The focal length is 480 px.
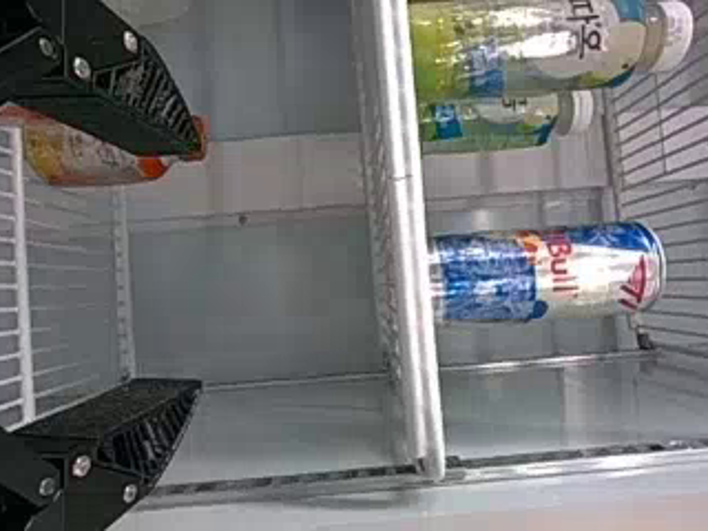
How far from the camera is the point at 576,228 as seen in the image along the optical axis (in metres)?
0.258

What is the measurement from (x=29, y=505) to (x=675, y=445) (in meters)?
0.272

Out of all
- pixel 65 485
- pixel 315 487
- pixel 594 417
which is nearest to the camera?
pixel 65 485

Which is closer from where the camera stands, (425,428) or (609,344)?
(425,428)

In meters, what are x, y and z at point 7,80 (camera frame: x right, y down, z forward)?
(-0.075, -0.040, 0.105)

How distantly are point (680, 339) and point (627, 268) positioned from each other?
0.355 meters

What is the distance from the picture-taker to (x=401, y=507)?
212 mm

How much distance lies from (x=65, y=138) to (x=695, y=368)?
0.563 metres

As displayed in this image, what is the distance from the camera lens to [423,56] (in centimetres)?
26.5

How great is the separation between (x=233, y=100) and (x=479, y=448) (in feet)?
1.541

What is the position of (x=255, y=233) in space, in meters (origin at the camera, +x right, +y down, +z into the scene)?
(-0.112, -0.037, 0.551)

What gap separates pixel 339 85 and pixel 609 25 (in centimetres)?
34.5

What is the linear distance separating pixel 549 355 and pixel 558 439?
30.3 centimetres

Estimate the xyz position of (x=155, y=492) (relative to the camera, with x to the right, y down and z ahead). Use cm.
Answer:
(-9.9, 11.3, 24.2)

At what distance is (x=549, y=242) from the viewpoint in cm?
25.0

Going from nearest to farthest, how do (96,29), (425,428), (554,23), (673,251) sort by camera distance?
(96,29), (425,428), (554,23), (673,251)

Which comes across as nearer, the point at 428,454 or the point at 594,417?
the point at 428,454

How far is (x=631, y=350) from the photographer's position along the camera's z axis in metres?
0.514

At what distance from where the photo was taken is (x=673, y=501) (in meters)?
0.191

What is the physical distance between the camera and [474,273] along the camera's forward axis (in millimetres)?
247

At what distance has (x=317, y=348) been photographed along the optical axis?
543 mm

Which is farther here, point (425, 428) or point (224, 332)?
point (224, 332)

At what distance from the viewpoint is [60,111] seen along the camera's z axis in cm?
13.1
